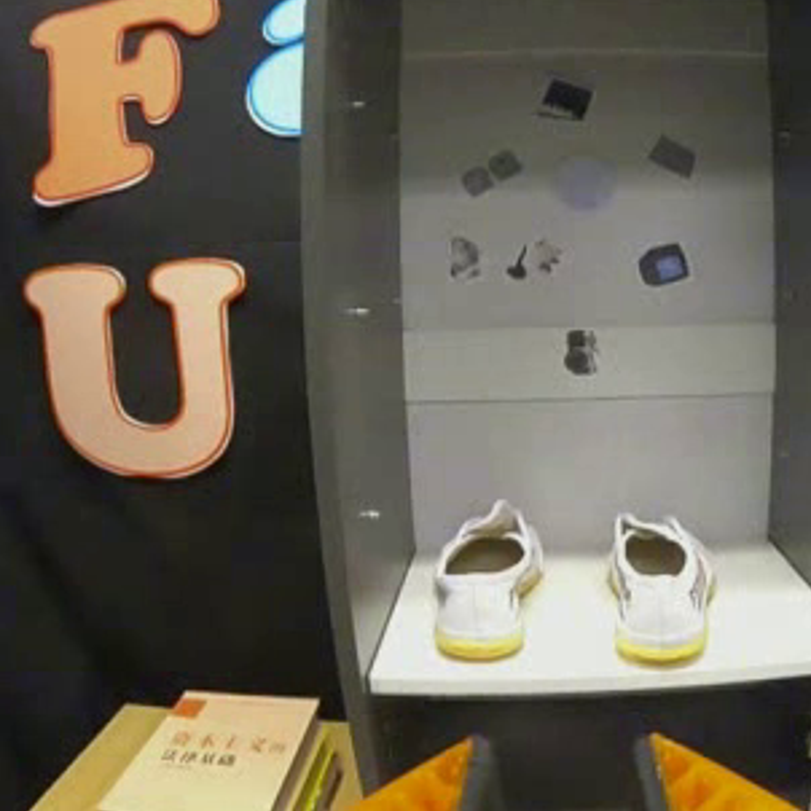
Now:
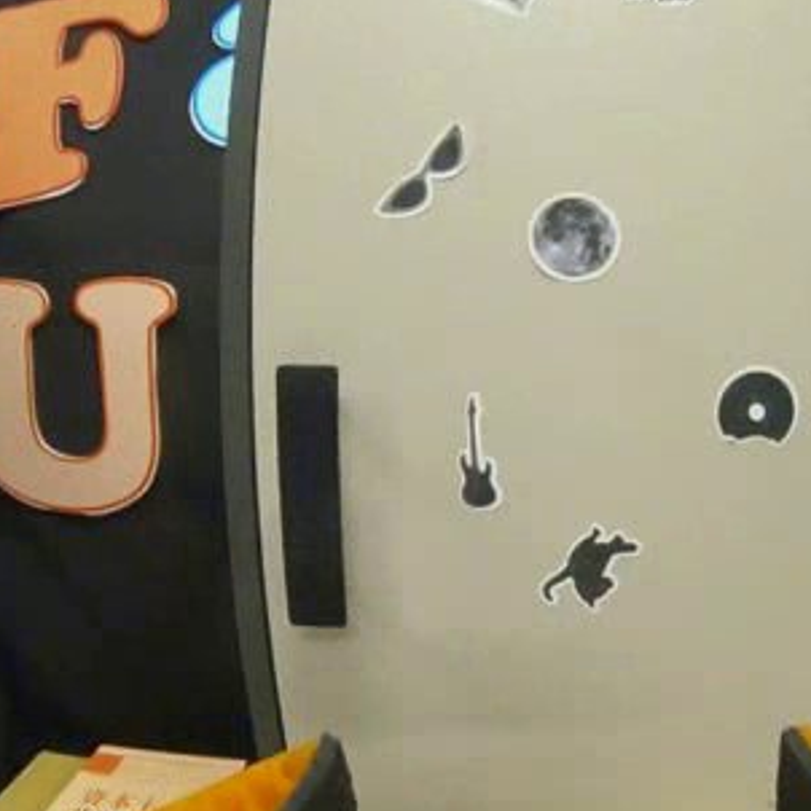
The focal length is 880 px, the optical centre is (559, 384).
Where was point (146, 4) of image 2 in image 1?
[197, 4]
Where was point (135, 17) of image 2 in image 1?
[188, 17]
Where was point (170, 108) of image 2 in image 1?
[228, 101]
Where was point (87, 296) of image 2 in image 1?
[160, 278]
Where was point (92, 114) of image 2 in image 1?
[154, 109]
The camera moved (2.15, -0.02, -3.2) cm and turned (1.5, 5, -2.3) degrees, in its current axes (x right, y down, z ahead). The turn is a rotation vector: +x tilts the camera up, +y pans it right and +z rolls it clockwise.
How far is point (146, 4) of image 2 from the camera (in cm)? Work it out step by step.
Match in image 1: (197, 4)
Lens distortion: too large to triangulate
Depth: about 87.7 cm
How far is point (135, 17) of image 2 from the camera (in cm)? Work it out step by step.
Match in image 1: (188, 17)
Lens distortion: too large to triangulate
Depth: about 87.8 cm
